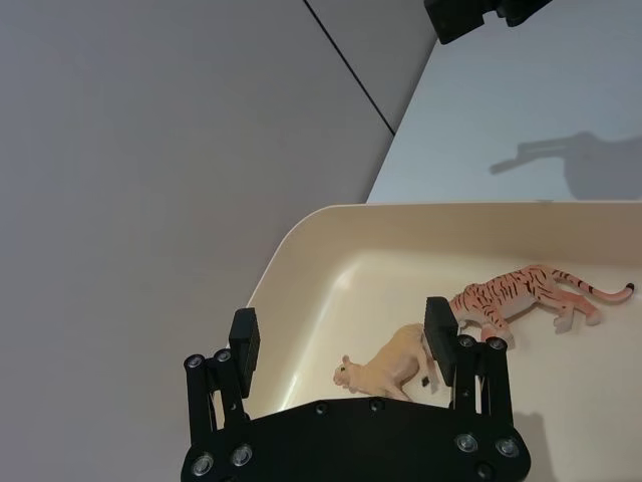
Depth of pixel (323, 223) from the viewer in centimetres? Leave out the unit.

37.8

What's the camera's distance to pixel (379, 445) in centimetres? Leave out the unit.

10.9

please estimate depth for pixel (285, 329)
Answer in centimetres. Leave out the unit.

35.8

